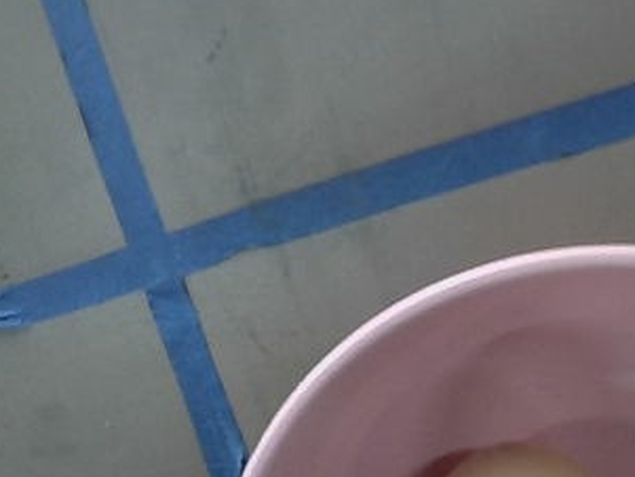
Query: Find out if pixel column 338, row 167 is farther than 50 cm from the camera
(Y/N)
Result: N
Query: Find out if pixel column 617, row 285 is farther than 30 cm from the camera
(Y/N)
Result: N
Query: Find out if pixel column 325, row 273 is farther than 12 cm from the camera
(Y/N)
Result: Y
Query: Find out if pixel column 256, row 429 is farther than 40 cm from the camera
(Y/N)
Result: N
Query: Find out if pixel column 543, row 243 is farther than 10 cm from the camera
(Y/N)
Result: Y
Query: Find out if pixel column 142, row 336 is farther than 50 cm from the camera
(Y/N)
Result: N
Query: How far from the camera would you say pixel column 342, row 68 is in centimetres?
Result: 20.8 cm
